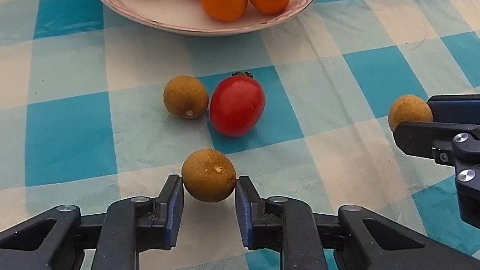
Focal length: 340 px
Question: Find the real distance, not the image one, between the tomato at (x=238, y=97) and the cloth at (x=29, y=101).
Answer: 5.4 inches

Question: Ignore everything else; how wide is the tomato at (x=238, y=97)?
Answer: 1.4 inches

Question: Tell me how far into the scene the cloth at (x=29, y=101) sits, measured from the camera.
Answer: 7.9 inches

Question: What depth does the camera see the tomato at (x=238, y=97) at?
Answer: 7.4 inches

